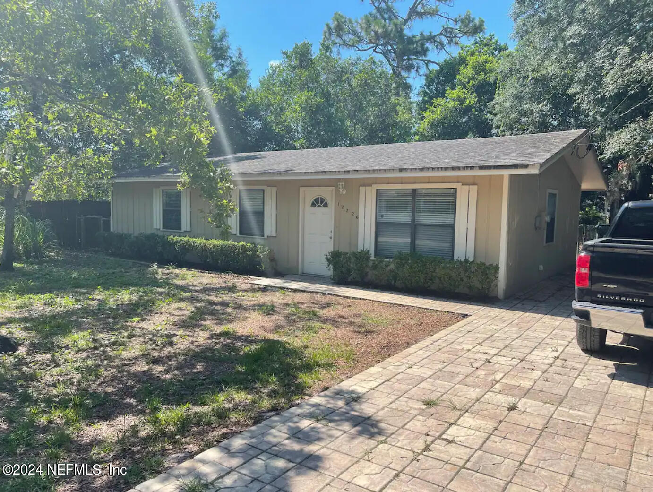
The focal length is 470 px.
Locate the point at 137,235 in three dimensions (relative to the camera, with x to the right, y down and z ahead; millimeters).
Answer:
(-5891, -338, 14578)

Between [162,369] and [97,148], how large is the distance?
637 inches

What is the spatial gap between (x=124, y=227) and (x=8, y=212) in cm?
414

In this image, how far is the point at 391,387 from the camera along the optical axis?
14.6 ft

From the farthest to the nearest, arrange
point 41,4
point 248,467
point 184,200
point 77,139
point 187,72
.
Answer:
point 187,72 → point 77,139 → point 184,200 → point 41,4 → point 248,467

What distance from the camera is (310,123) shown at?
90.2ft

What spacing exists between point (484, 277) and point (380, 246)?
2.40 meters

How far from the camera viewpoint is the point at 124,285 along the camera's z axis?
9766 millimetres

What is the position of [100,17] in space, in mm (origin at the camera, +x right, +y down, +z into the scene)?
(-2934, -2962, 6078)

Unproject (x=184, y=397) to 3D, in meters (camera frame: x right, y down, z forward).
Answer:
(-1.29, 1.38, 4.25)

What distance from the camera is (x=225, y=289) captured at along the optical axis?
9766 millimetres

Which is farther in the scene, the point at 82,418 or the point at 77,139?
the point at 77,139

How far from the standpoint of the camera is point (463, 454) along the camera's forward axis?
10.6ft

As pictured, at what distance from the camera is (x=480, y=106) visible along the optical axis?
25.8m

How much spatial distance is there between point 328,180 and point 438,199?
2727mm

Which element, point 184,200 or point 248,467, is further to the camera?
point 184,200

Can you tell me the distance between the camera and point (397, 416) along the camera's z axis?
382 cm

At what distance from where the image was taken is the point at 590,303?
15.8ft

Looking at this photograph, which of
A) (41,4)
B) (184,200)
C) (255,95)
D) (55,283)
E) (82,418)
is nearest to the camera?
(82,418)

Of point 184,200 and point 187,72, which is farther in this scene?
point 187,72

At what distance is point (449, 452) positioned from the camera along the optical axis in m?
3.26

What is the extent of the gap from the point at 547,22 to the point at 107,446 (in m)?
17.3

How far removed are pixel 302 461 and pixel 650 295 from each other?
3.61 m
